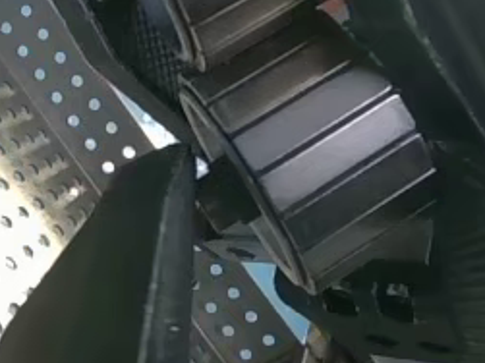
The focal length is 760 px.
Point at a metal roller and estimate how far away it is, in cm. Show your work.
Position in the image: (321, 163)
Opposite edges: (251, 51), (357, 264)
Span in pixels = √((357 − 251)² + (264 − 51)²) = 238 px
Real span ≈ 3.0 cm
Depth = focal length × real span / span in pixels = 760 × 3.0 / 238 = 9.6 cm
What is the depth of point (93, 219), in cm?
7.9
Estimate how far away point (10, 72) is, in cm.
37.1
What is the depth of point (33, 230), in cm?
31.0
